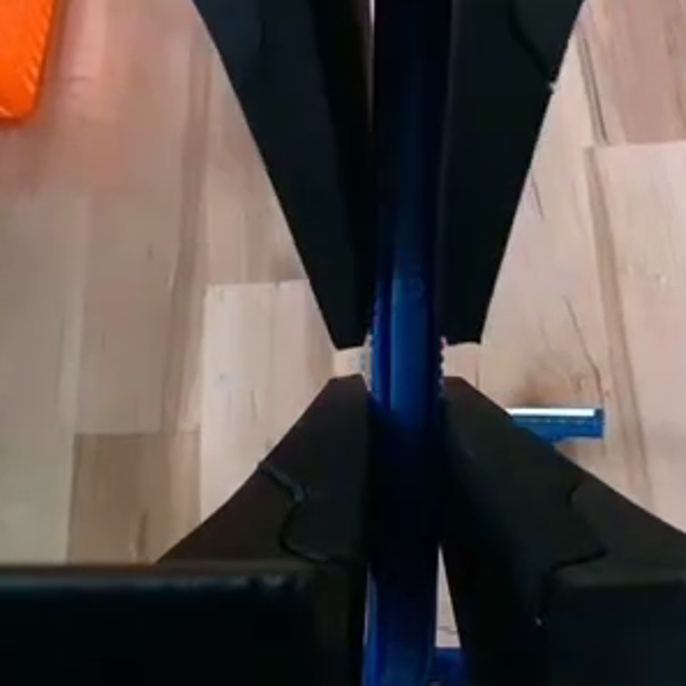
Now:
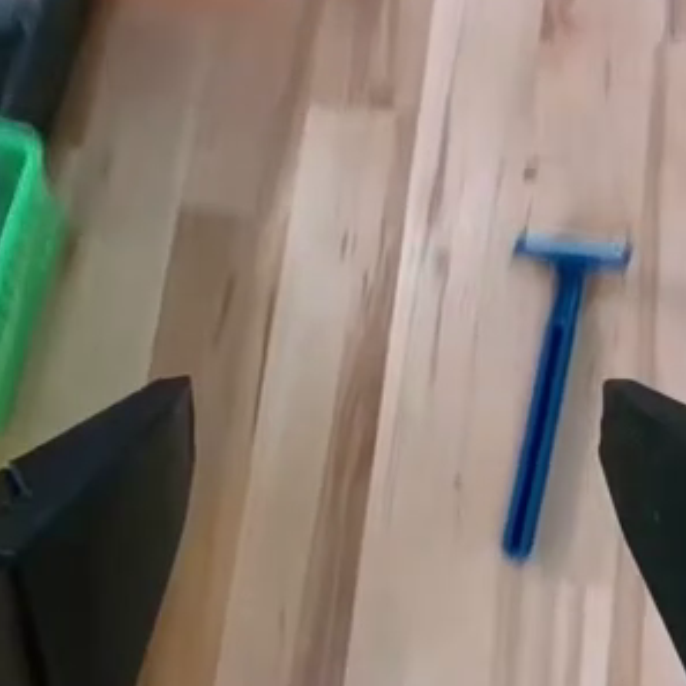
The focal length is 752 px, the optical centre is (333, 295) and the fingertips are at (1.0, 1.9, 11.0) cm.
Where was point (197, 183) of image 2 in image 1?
[92, 399]
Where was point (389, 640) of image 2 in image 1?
out of view
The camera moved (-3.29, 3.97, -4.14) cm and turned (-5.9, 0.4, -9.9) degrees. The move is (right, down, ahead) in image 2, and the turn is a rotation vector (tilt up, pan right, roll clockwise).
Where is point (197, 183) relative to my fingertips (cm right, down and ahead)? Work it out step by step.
In image 1: (92, 399)
Lens distortion: small
Corrected for the turn = (92, 399) rotated by (5.9, -0.4, 9.9) degrees = (80, 278)
Shift in x = 80 - 197 = -117 px
Pixels from centre = 80 - 333 = -253 px
Depth = (focal length * move right - pixels from centre * move ahead) / shift = (752 * (-3.29) - (-253) * (-4.14)) / (-117) = (-2474.08 - 1047.42) / (-117) = -3521.5 / (-117) = 30.1 cm
Right of the camera = (x - centre x) * depth / focal length = (197 - 333) * 30.1 / 752 = -5.4 cm
Down from the camera = (y - centre y) * depth / focal length = (183 - 295) * 30.1 / 752 = -4.5 cm
From the fingertips = (right, down, depth) - fingertips = (-5.4, -4.5, 30.1) - (1.0, 1.9, 11.0) = (-6.4, -6.4, 19.1) cm
Between the fingers? no
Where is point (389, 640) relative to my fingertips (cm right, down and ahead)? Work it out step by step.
In image 1: out of view, so can't triangulate
Estimated depth ≈ 25.5 cm
Right of the camera = (x - centre x) * depth / focal length = (389 - 333) * 25.5 / 752 = 1.9 cm
Down from the camera = (y - centre y) * depth / focal length = (640 - 295) * 25.5 / 752 = 11.7 cm
From the fingertips = (right, down, depth) - fingertips = (1.9, 11.7, 25.5) - (1.0, 1.9, 11.0) = (0.9, 9.8, 14.5) cm
Between the fingers? no
